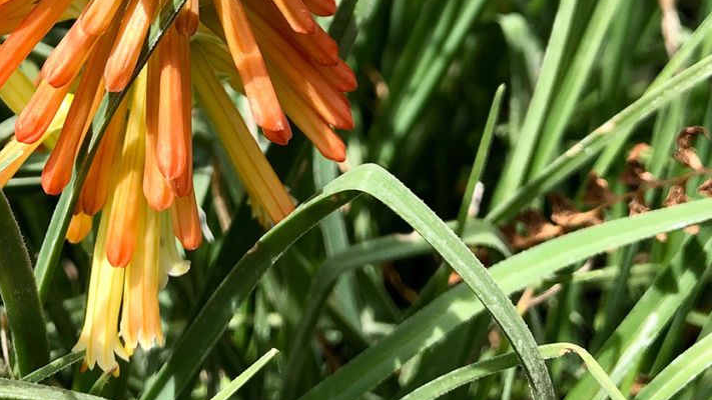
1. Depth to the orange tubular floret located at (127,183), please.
25.6 centimetres.
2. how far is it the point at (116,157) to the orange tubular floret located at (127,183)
0.7 centimetres.
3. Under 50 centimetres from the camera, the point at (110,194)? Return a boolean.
True
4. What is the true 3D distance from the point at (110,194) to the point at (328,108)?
3.9 centimetres.
